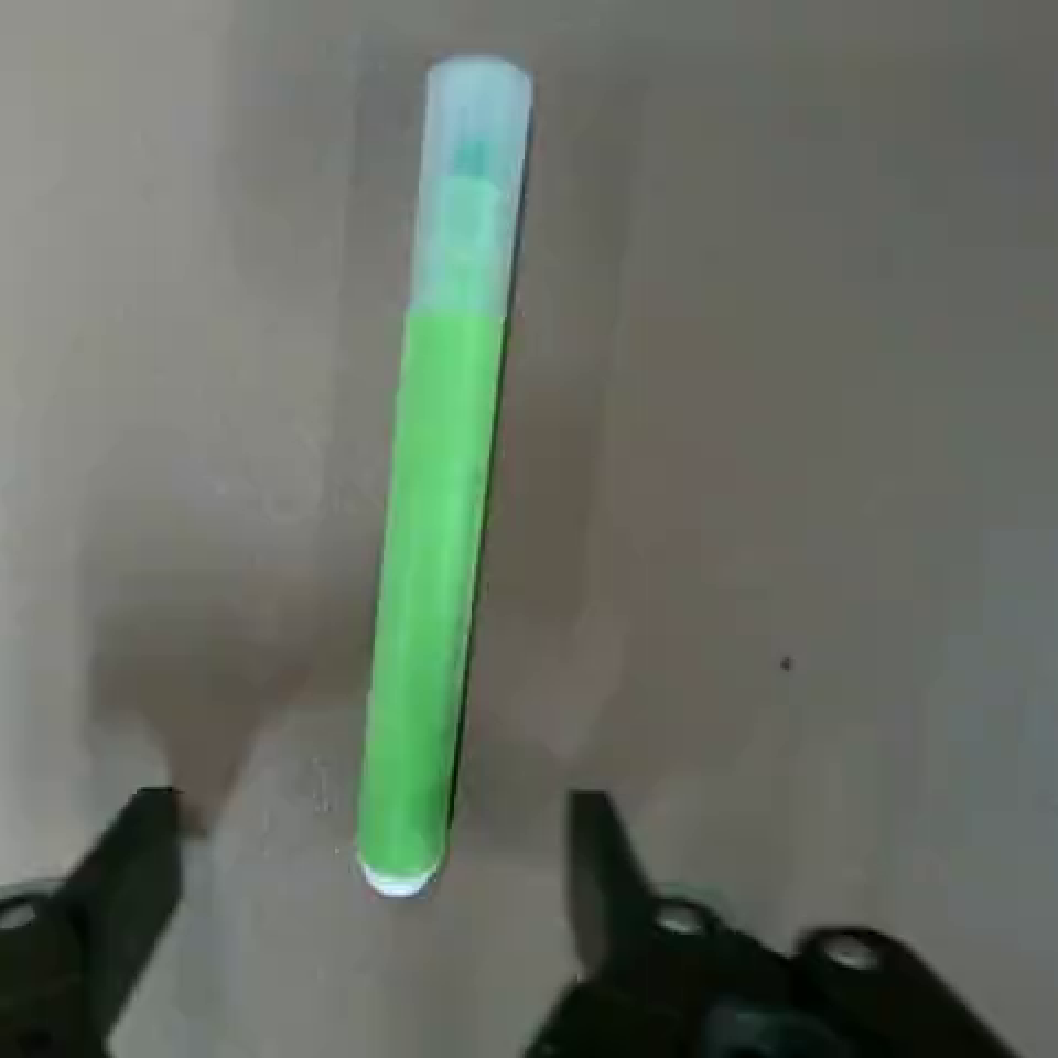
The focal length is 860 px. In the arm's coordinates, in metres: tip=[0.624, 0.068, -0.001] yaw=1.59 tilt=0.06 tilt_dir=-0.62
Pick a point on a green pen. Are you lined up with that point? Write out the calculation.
Green pen: at (479, 98)
Going straight down, the gripper lands at: (377, 818)
Offset right in the picture ≈ 0.018 m
Offset up in the picture ≈ 0.120 m
Picture right, in the arm's axes = (cos(yaw), sin(yaw)) = (cos(1.59), sin(1.59)) = (-0.019, 1.000)
Picture up, in the arm's axes = (-sin(yaw), cos(yaw)) = (-1.000, -0.019)
Move = offset right × picture right + offset up × picture up = 0.018 × (-0.019, 1.000) + 0.120 × (-1.000, -0.019) = (-0.120, 0.016) m
Goal = tip + move = (0.624, 0.068) + (-0.120, 0.016) = (0.504, 0.084) m
Length of the move = √((-0.120)² + 0.016²) = 0.121 m
Lined up (within 0.02 m)? 0.121 ≥ 0.02, so no
